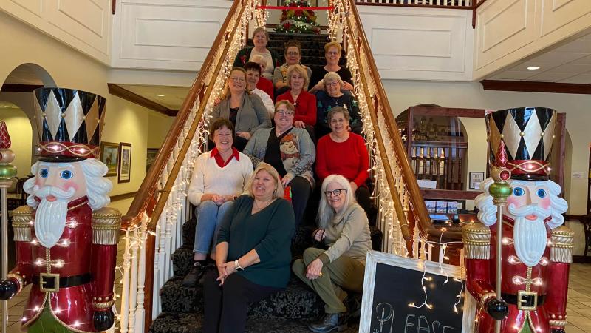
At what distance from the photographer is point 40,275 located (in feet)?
5.09

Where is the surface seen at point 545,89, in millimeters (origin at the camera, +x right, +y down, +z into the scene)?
(3841, -1186, 6500)

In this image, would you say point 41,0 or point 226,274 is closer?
point 226,274

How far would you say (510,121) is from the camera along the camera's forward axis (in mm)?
1541

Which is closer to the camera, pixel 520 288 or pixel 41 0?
pixel 520 288

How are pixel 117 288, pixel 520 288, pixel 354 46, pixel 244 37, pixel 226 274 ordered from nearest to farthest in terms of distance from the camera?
pixel 520 288, pixel 226 274, pixel 117 288, pixel 354 46, pixel 244 37

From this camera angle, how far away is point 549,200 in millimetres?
1543

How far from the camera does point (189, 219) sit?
3221 mm

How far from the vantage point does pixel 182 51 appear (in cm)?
623

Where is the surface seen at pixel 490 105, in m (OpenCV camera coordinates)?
(2.97, -0.93, 6.43)

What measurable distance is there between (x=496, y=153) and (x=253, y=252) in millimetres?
1353

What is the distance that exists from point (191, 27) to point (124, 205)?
376cm

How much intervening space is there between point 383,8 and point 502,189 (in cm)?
555

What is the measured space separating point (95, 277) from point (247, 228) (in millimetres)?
955

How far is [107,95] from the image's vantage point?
21.4 feet

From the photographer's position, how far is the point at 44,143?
1.57m

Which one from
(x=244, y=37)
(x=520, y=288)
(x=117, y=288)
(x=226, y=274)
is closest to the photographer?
(x=520, y=288)

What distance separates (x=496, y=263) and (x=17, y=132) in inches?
360

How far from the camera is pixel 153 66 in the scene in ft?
20.4

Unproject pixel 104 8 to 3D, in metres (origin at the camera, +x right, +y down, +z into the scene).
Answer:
(-2.70, -2.23, 5.98)

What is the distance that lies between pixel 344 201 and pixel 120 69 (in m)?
5.02

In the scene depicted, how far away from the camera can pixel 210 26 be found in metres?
6.27

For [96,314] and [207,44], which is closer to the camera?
[96,314]
